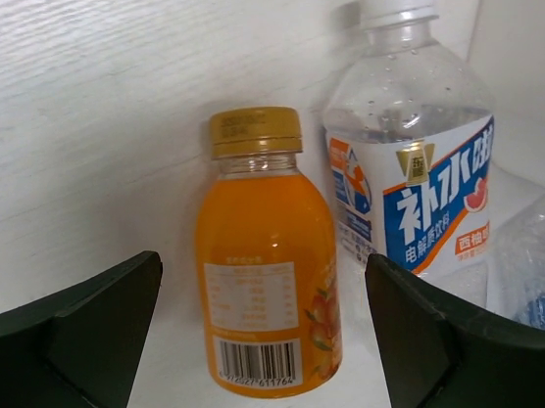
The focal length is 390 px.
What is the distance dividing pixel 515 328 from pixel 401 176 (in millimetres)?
88

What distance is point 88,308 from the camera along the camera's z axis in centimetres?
9.4

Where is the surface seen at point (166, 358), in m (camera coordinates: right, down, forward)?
(-0.060, 0.087, 0.213)

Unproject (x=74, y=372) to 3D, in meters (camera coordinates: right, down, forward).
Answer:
(-0.046, 0.039, 0.086)

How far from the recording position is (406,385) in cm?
10.1

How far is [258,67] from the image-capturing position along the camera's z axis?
181 mm

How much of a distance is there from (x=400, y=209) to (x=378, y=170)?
0.063ft

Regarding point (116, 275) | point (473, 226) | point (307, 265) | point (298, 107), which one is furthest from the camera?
point (298, 107)

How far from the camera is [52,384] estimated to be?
3.08 inches

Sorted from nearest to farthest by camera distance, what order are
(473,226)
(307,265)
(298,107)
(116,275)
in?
(116,275), (307,265), (473,226), (298,107)

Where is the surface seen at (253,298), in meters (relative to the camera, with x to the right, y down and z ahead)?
(-0.007, 0.036, 0.146)

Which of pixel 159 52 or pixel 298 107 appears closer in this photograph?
pixel 159 52

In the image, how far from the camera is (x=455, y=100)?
0.151 m

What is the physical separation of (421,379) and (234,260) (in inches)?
3.07

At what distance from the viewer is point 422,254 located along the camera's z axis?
0.168 m

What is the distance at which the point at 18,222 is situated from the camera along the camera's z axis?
166 millimetres

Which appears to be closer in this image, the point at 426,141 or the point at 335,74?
the point at 426,141

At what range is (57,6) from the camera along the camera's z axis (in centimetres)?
14.8

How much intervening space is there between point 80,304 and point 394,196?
0.400 ft

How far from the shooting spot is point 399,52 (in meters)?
0.157

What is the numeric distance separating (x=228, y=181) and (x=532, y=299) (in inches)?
11.70

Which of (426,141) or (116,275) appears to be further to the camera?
(426,141)

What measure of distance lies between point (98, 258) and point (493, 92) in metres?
0.215
